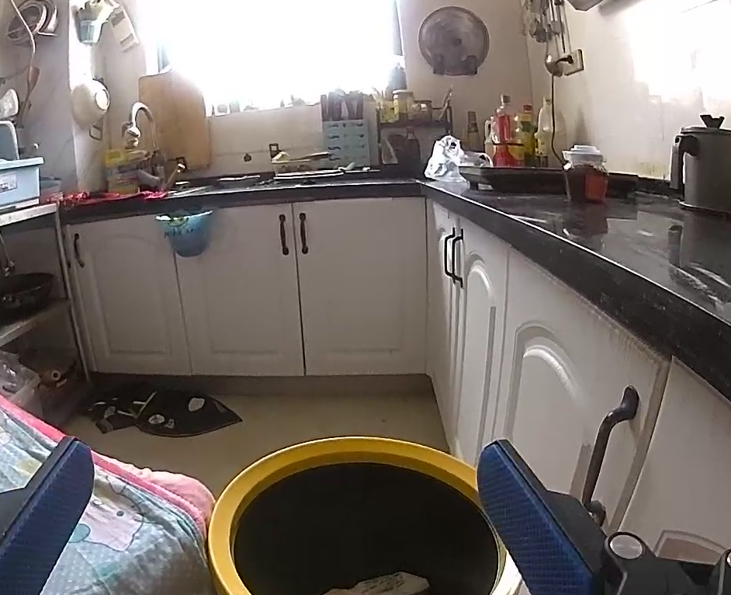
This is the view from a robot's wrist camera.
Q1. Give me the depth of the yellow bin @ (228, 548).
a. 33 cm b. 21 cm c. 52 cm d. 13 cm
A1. a.

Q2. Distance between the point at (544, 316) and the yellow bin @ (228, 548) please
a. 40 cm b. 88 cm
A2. a.

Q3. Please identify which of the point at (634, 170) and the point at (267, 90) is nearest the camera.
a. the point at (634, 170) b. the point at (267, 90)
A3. a.

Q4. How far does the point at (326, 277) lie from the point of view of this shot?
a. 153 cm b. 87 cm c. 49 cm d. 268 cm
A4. a.

